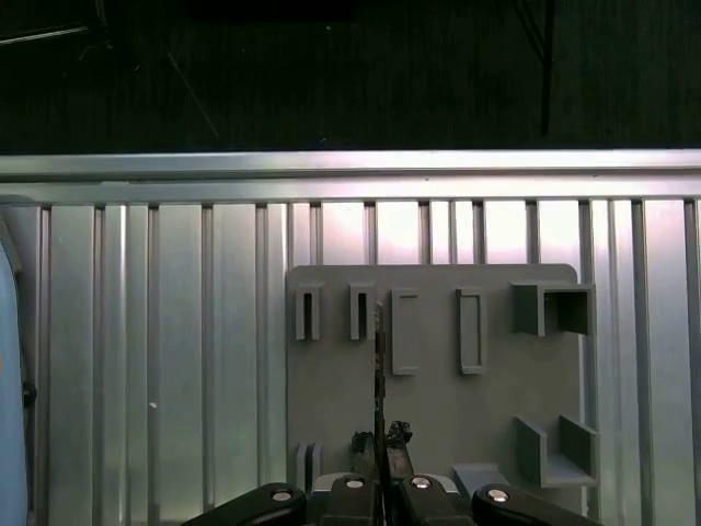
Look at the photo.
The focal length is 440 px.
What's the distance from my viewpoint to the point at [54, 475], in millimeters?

308 mm

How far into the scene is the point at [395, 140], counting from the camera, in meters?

1.099 m

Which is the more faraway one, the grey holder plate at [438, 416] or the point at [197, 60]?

the point at [197, 60]

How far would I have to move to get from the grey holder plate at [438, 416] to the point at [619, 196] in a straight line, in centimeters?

21.0 cm

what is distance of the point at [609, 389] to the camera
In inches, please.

12.3 in

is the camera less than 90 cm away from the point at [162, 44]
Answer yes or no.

no

